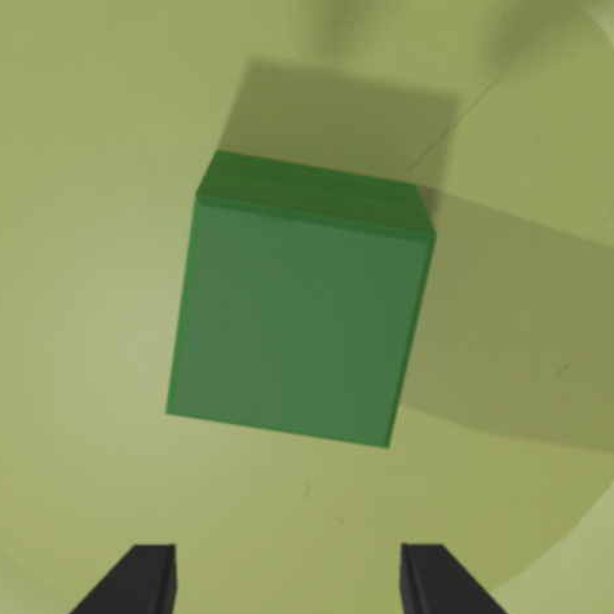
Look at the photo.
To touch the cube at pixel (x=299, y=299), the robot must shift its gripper 2 millimeters to the right, 10 millimeters up and 55 millimeters forward.
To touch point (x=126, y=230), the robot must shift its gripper 30 millimeters to the left, 11 millimeters up and 92 millimeters forward.
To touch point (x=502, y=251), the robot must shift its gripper 39 millimeters to the right, 7 millimeters up and 90 millimeters forward.
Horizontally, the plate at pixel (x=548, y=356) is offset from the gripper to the right.
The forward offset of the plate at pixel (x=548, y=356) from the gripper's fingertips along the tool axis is 90 millimeters.
